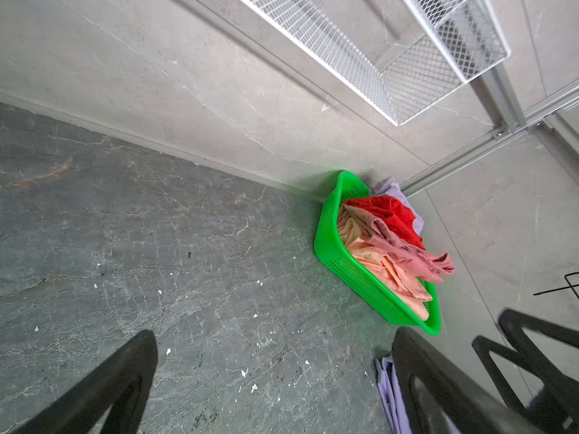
Estimate the real-world distance between the surface at <335, 31> and the peach shirt at pixel <380, 270>.
Answer: About 41.0 centimetres, straight-line.
Estimate the real-world distance between the surface at <274, 284> and the surface at <393, 192>.
Answer: About 34.9 centimetres, straight-line.
Estimate the real-world distance between the surface at <315, 304> and the surface at <3, 164>.
Answer: About 50.6 centimetres, straight-line.
Estimate the real-world distance between the surface at <536, 324> and the surface at <361, 38>.
Answer: About 35.8 centimetres, straight-line.
